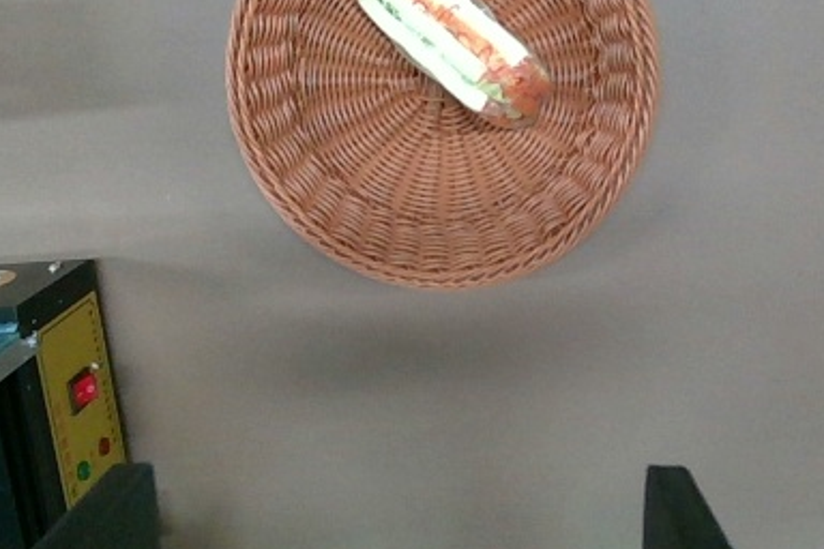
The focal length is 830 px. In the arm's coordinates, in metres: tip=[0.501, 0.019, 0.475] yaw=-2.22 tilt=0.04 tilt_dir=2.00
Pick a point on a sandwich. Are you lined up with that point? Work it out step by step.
Sandwich: at (453, 33)
Where the gripper would land: (460, 160)
Error right in the picture ≈ 0.000 m
Error up in the picture ≈ 0.091 m
Picture right, in the arm's axes = (cos(yaw), sin(yaw)) = (cos(-2.22), sin(-2.22)) = (-0.605, -0.797)
Picture up, in the arm's axes = (-sin(yaw), cos(yaw)) = (0.797, -0.605)
Move = error right × picture right + error up × picture up = 0.000 × (-0.605, -0.797) + 0.091 × (0.797, -0.605) = (0.073, -0.055) m
New position = tip + move = (0.501, 0.019) + (0.073, -0.055) = (0.574, -0.036) m
Length of the move = √(0.073² + (-0.055)²) = 0.091 m
Lined up (within 0.02 m)? 0.091 ≥ 0.02, so no
